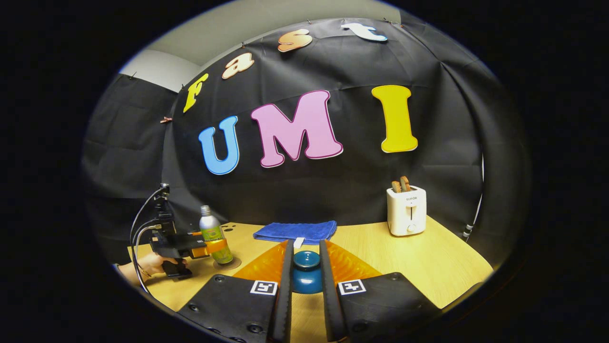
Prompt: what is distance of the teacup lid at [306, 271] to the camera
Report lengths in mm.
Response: 96

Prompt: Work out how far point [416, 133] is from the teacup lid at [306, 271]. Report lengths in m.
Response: 0.640

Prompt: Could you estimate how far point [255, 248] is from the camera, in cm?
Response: 53.1

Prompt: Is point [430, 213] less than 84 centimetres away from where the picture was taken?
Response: Yes.

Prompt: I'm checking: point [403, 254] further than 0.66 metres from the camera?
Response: No.

